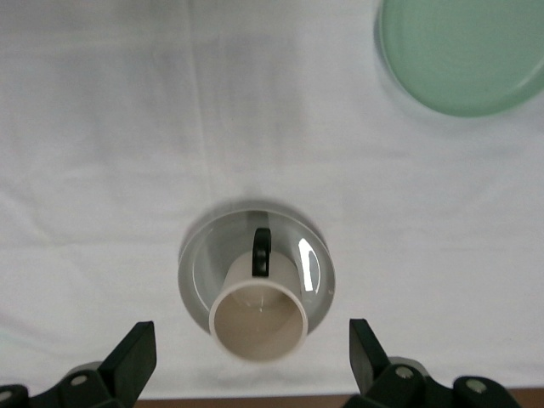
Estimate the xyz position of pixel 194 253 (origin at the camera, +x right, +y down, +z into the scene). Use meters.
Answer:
(-0.092, 0.056, 0.380)

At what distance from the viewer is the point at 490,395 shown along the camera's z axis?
0.090 metres

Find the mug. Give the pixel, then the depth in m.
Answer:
(257,321), 0.374 m

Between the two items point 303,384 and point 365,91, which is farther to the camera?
point 303,384

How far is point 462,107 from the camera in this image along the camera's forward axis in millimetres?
324

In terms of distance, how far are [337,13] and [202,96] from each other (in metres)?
0.154

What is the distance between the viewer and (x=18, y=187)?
37.5 cm

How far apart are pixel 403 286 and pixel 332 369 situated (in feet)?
0.477

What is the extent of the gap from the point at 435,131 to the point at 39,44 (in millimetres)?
414

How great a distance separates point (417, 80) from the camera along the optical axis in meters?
0.317

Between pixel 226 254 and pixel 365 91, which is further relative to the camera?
pixel 226 254

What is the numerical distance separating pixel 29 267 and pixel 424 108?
0.495 metres

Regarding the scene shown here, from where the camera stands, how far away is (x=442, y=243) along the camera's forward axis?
0.369 m

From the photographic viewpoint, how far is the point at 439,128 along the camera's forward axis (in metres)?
0.336

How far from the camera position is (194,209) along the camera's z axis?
1.223 feet

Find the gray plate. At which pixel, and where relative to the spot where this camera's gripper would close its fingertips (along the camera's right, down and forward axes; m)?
[317, 264], offset (0.061, 0.009, 0.217)

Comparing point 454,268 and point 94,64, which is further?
point 454,268

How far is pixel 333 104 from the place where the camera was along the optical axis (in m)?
0.335

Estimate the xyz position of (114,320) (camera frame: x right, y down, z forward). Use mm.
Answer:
(-205, 147, 419)
